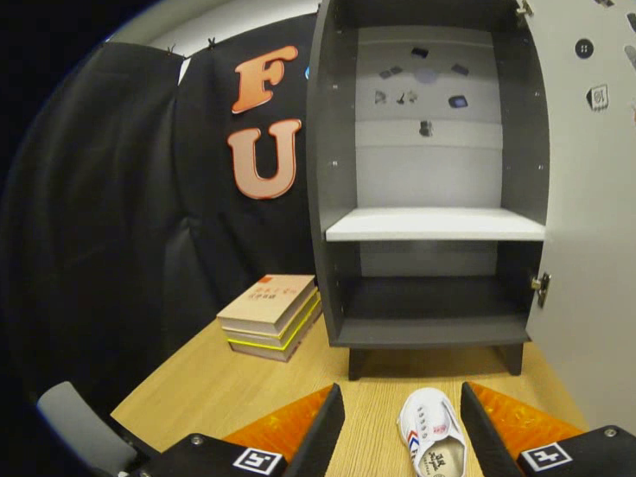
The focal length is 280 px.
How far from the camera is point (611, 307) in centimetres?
15.4

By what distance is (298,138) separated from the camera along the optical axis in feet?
2.84

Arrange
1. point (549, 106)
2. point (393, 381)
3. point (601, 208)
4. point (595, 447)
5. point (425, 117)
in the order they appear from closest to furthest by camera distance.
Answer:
point (595, 447)
point (601, 208)
point (549, 106)
point (393, 381)
point (425, 117)

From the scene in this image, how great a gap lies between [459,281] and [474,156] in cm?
33.8

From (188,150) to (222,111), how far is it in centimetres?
21.4

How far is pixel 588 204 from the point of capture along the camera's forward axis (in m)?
0.20

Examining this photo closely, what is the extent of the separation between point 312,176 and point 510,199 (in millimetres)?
434

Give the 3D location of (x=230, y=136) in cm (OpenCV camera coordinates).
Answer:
(-34.3, -42.0, 94.5)

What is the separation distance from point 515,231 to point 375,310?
29.2 centimetres

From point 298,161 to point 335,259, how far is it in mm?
551

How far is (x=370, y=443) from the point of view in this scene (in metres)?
0.30

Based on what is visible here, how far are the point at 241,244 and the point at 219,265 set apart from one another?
144 millimetres

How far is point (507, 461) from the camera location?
0.153 ft

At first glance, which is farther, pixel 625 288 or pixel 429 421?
pixel 429 421

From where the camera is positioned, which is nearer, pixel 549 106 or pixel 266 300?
pixel 549 106

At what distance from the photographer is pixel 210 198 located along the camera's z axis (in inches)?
40.66

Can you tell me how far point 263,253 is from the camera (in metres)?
1.05

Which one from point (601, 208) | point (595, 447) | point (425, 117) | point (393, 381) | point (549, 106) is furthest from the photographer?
point (425, 117)

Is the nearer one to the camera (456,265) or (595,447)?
(595,447)

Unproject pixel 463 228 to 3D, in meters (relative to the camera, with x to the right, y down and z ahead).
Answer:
(0.204, -0.020, 0.364)

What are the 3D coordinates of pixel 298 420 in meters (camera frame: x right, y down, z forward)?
(-0.016, 0.090, 0.103)

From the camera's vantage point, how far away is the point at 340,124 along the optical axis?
480 millimetres

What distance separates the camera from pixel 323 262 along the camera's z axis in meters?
0.40
